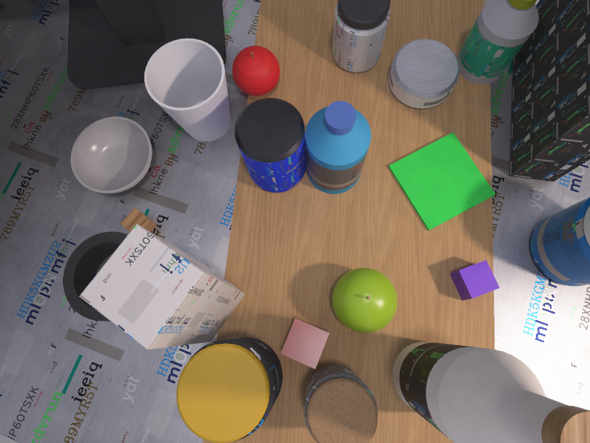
* **measured depth of the box seen at (161, 293):** 32.0 cm
* **more remote of the jar seen at (229, 389) and the block seen at (305, 343):** the block
* **camera-to-bottle seen at (336, 147) distance:** 43.7 cm
